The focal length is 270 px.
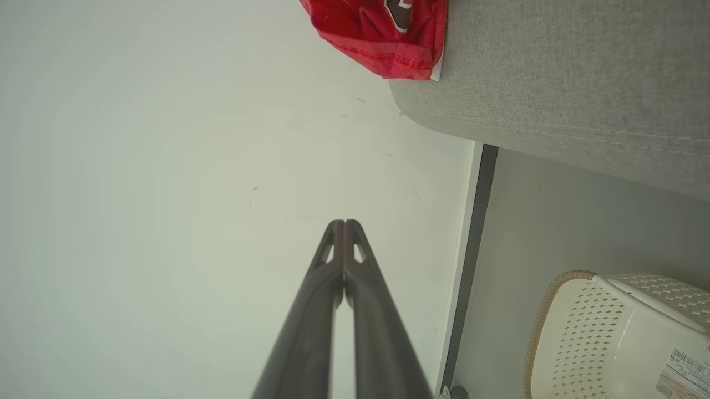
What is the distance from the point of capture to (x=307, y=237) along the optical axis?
0.695 m

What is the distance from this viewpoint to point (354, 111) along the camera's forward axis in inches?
22.71

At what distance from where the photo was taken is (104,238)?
61.2 centimetres

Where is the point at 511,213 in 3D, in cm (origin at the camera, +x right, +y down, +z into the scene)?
(37.4, -2.1, 64.5)

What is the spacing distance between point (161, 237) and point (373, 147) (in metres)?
0.544

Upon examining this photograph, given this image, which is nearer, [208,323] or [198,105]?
[198,105]

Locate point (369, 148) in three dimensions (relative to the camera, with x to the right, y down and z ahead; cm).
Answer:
(3.1, -16.8, 61.5)

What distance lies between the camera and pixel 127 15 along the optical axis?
1.463 feet

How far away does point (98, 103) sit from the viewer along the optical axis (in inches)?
19.53

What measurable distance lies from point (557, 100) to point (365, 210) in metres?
0.542

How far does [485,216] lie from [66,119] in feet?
3.156

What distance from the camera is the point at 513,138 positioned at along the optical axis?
22.2 cm

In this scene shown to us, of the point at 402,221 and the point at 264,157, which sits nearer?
the point at 264,157

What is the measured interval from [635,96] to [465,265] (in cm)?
73.2

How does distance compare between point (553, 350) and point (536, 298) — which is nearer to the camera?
point (553, 350)

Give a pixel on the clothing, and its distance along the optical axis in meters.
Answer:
[377, 33], 0.208 meters

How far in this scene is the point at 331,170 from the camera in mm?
626

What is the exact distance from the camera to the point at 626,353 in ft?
1.356
